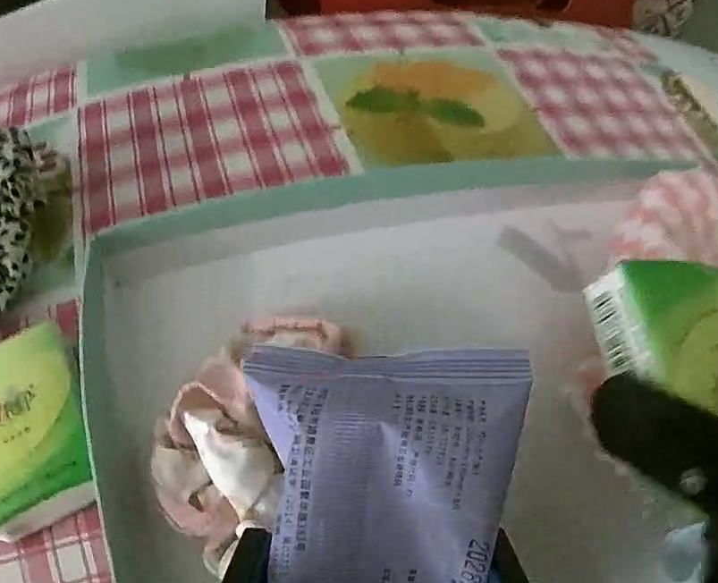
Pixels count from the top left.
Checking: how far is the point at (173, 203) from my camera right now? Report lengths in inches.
Depth: 9.0 in.
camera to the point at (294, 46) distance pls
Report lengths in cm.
I'd say 29.8 cm.
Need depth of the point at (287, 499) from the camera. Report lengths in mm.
It's 97 mm away.
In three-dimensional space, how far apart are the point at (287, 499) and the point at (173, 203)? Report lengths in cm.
16.8 cm or so.
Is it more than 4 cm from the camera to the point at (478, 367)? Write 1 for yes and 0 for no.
1
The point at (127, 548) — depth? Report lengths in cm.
About 13.3 cm.
